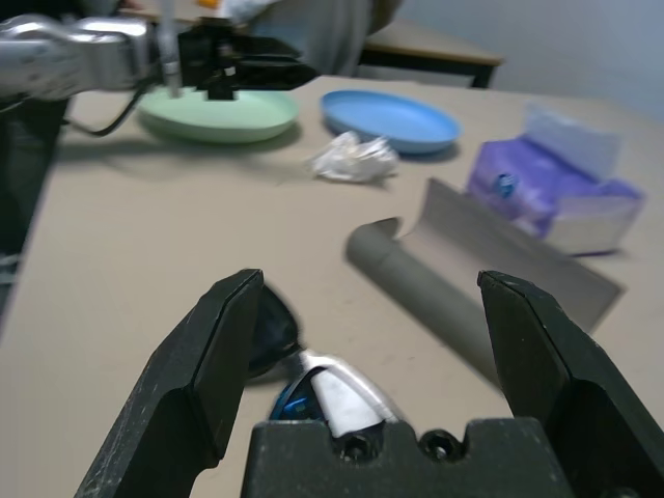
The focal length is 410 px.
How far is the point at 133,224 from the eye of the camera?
28.3 cm

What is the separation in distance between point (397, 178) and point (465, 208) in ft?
0.460

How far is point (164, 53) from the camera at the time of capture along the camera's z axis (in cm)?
32.3

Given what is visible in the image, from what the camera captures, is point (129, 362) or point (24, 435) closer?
point (24, 435)

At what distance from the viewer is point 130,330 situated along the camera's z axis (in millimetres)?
212

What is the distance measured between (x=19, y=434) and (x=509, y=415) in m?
0.227

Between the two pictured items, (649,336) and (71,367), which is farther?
(649,336)

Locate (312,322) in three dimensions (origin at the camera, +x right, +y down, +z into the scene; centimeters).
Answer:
(-0.9, 4.3, 24.3)

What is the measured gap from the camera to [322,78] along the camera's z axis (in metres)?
0.725

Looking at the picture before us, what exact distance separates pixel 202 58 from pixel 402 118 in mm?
329

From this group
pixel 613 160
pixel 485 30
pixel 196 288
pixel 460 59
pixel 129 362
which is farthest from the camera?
pixel 485 30

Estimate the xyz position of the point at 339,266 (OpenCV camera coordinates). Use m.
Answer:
(0.008, 0.012, 0.292)

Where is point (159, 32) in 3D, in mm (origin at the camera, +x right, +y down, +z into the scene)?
(-135, -173, 323)

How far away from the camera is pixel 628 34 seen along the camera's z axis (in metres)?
1.470

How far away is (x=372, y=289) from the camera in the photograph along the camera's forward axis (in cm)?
27.8

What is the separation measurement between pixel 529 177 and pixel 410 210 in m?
0.107

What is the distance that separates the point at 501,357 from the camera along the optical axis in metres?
0.106

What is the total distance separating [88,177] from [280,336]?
0.225 m

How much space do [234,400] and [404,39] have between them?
1554mm

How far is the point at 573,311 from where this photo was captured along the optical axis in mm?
263

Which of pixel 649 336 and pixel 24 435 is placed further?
pixel 649 336

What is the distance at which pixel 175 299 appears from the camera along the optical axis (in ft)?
0.772

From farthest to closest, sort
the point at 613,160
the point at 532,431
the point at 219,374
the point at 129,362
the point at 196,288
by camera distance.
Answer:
the point at 613,160, the point at 196,288, the point at 129,362, the point at 219,374, the point at 532,431
